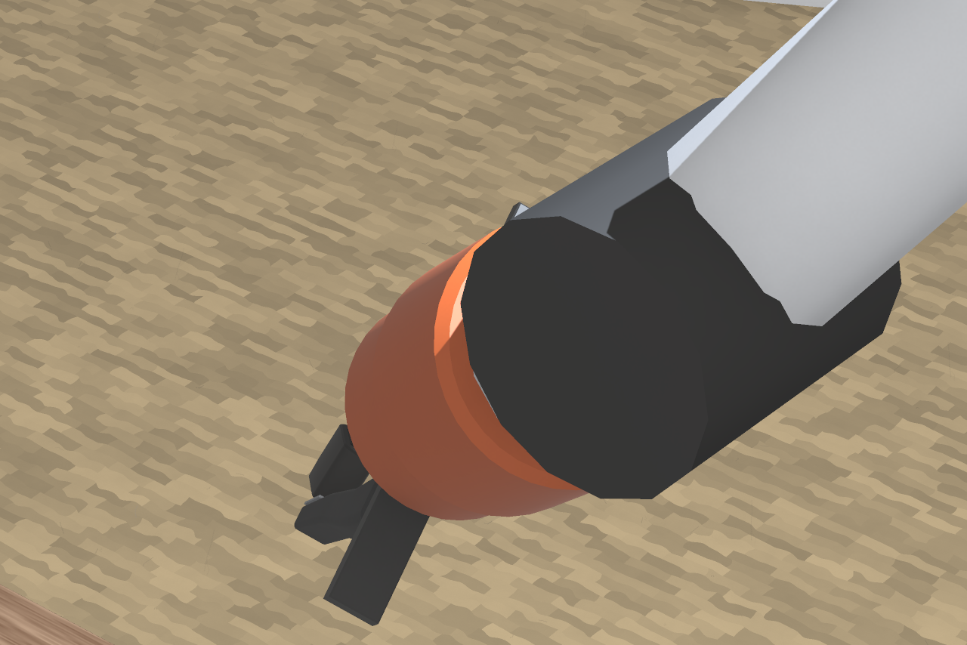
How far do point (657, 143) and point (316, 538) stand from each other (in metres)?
0.261

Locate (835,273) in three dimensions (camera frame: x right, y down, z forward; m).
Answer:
(0.079, -0.011, 0.756)

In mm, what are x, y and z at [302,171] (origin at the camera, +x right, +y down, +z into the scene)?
(-179, -149, 3345)

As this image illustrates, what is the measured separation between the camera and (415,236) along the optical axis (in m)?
3.245

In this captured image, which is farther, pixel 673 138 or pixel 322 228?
pixel 322 228

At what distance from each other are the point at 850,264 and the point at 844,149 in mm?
30

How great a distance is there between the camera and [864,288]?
767 millimetres

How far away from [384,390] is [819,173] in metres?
0.177

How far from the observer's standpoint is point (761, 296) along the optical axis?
0.756m

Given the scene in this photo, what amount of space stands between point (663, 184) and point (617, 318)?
0.112ft

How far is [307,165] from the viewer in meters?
3.356

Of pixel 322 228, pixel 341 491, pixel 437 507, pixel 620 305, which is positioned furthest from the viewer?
pixel 322 228

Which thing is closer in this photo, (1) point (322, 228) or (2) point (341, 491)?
(2) point (341, 491)

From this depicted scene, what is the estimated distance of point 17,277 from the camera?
3.164 meters

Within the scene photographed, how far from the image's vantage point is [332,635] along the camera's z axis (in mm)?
2715

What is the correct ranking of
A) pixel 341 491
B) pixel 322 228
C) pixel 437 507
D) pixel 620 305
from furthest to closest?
pixel 322 228, pixel 341 491, pixel 437 507, pixel 620 305

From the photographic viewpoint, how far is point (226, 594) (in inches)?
108.61

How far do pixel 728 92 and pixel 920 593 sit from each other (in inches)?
34.06

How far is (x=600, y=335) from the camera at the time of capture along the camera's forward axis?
0.757 meters

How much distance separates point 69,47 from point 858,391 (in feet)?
3.266

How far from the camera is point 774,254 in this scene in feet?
2.467

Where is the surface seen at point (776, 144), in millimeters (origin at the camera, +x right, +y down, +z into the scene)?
(65, -39, 746)
